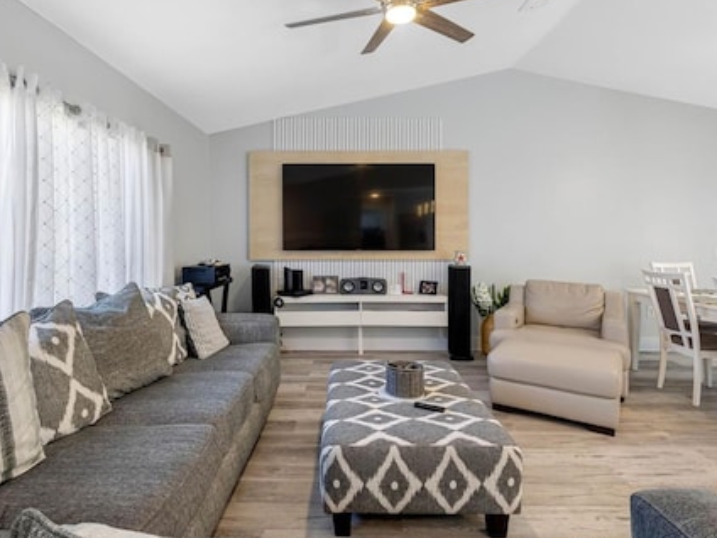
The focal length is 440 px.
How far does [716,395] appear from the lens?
3.56 metres

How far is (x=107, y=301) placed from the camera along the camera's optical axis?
2.30 meters

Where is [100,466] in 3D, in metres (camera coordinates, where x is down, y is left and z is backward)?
(0.62, 0.83, -1.43)

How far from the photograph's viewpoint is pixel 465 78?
4691 mm

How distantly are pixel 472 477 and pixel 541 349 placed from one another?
4.97 feet

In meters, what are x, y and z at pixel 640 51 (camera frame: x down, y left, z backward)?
(-1.92, -2.46, -3.83)

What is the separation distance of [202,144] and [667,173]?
16.2 ft

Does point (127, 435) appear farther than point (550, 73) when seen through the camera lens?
No

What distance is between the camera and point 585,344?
326cm

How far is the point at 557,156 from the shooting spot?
477cm

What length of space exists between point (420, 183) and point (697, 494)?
12.8 feet

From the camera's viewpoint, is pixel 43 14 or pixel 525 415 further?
pixel 525 415

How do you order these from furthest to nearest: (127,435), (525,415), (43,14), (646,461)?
(525,415), (646,461), (43,14), (127,435)

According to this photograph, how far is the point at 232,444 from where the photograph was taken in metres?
2.02

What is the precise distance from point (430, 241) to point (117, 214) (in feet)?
9.79

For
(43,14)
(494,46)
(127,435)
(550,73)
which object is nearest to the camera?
(127,435)

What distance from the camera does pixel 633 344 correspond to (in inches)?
166

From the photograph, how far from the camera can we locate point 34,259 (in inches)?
80.7

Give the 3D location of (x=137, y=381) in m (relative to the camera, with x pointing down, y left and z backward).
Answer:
(0.54, 1.09, -2.16)

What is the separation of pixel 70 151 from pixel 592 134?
484 cm

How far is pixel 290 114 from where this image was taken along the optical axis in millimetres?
4559

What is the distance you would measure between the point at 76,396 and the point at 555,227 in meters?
4.56

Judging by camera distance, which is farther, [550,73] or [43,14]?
[550,73]
